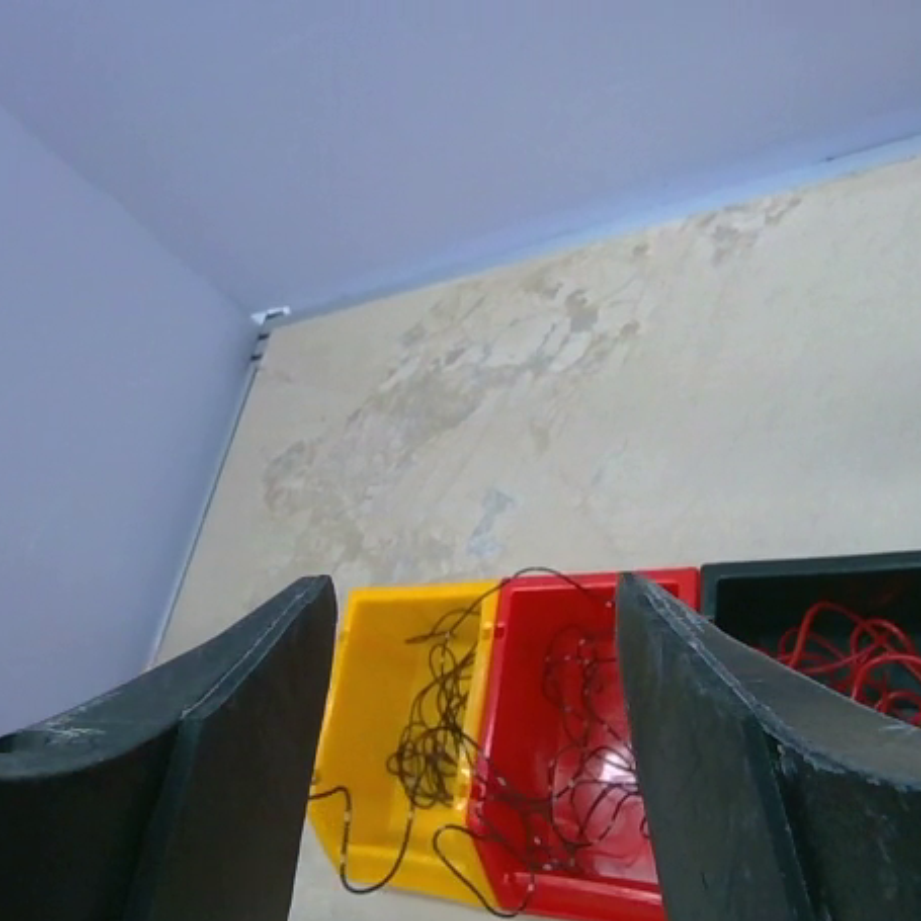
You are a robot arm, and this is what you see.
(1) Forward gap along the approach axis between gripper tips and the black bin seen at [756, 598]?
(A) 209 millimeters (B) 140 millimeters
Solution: B
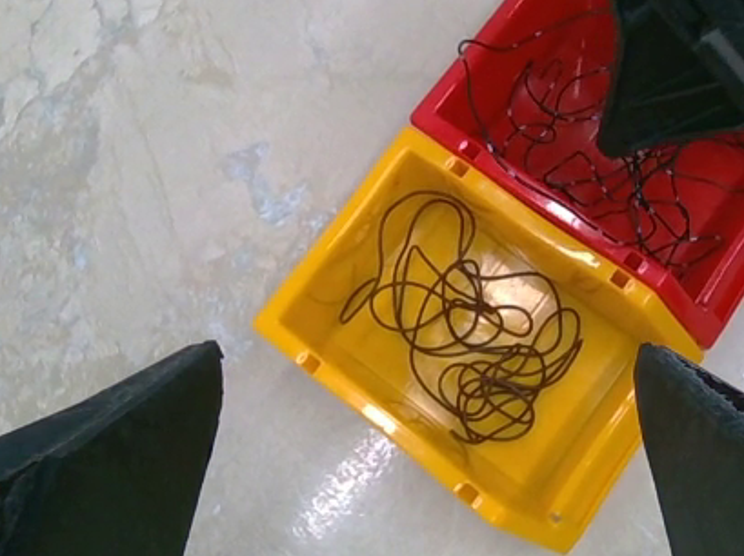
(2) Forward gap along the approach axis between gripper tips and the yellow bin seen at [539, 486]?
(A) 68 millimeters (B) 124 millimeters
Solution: A
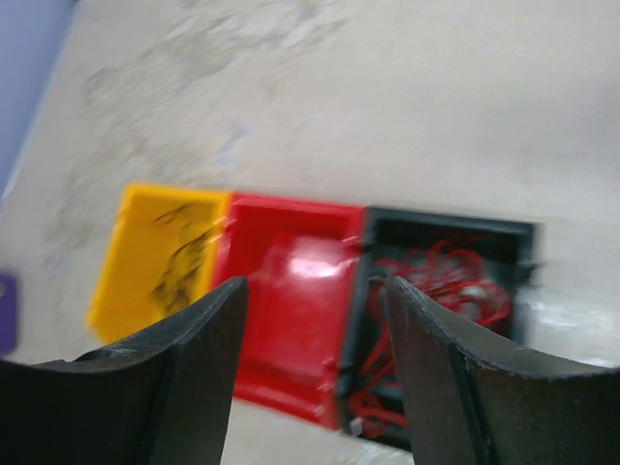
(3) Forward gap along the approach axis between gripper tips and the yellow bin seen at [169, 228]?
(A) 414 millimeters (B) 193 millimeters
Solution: B
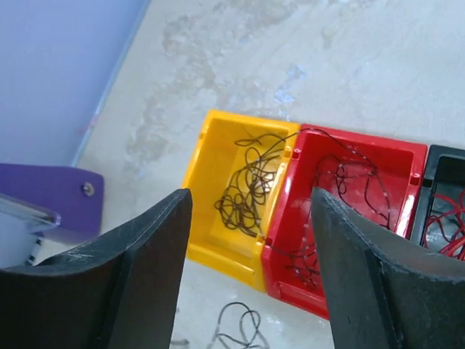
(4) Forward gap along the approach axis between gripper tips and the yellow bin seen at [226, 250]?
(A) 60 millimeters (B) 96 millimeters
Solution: B
